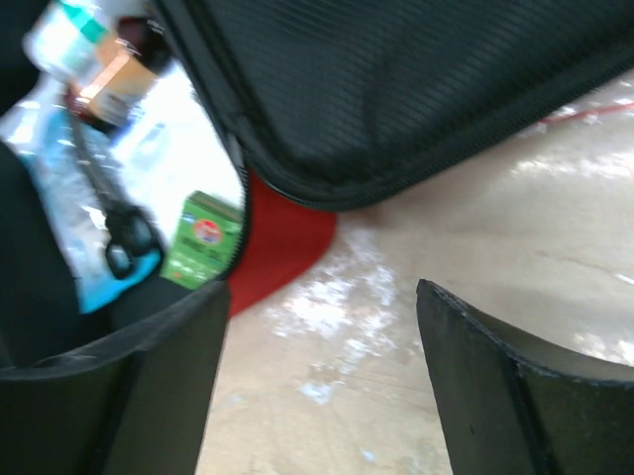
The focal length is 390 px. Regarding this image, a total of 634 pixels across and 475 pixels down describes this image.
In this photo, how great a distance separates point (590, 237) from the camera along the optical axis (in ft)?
0.576

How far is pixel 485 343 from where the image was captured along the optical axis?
3.47 inches

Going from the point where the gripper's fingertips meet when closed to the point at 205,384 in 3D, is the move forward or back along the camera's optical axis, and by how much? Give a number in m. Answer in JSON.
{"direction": "back", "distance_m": 0.028}

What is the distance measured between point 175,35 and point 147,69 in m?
0.091

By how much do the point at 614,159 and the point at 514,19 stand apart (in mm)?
83

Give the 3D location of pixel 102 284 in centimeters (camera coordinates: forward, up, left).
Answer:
(28.9, -3.1, 16.6)

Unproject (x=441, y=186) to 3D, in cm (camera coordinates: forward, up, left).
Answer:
(20.2, 3.0, -6.0)

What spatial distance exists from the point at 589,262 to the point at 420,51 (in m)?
0.123

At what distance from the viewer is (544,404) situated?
6.4cm

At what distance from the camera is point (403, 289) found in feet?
0.704

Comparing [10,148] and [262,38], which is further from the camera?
[10,148]

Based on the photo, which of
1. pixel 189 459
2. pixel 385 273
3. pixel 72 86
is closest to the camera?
pixel 189 459

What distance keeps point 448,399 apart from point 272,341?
156mm

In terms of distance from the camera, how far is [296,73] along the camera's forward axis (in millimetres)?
138

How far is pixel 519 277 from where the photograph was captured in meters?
0.190

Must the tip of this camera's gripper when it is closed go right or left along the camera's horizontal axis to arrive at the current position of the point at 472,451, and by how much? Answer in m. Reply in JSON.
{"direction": "right", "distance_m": 0.038}

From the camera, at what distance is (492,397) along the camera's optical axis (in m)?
0.084

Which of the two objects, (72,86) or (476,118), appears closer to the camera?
(476,118)

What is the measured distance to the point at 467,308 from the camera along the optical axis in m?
0.112

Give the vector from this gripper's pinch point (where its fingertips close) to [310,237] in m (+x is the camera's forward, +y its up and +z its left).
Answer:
(0.055, 0.021, 0.006)

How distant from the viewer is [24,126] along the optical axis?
30.9 cm

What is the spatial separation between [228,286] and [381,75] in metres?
0.095

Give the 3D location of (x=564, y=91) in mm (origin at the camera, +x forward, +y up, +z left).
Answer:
(136, 54, -85)

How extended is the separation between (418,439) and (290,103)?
0.189 m

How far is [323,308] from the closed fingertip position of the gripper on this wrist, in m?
0.089

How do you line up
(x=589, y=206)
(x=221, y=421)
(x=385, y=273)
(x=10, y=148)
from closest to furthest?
(x=589, y=206), (x=385, y=273), (x=221, y=421), (x=10, y=148)

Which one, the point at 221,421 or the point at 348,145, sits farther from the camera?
the point at 221,421
